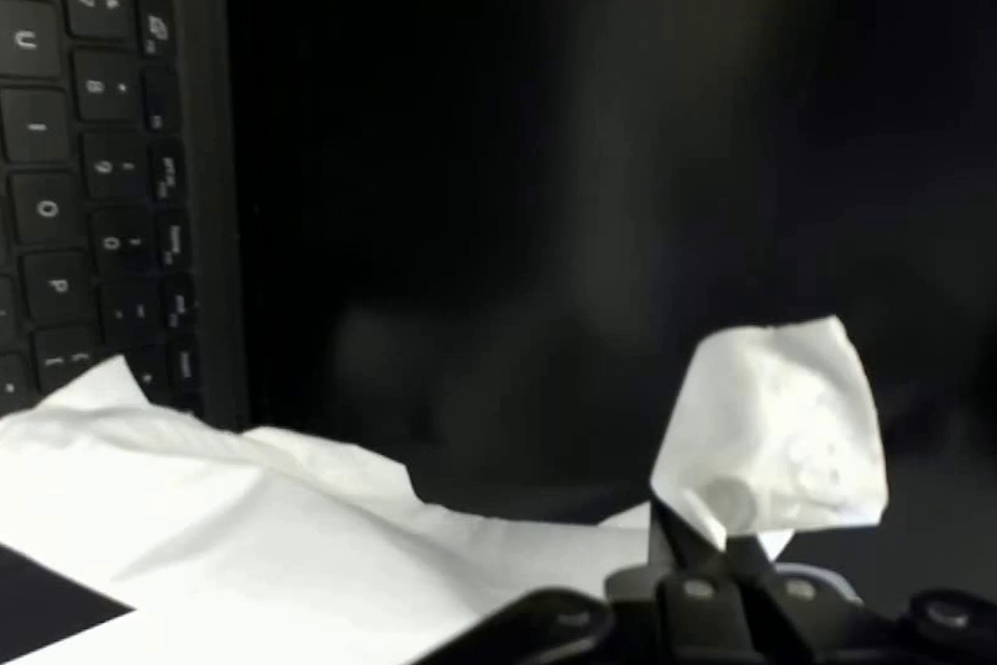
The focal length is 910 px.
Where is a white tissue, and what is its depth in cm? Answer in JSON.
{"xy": [770, 459], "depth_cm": 15.2}
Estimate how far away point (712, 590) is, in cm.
12.7
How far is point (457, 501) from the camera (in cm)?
25.0
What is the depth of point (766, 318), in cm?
18.9
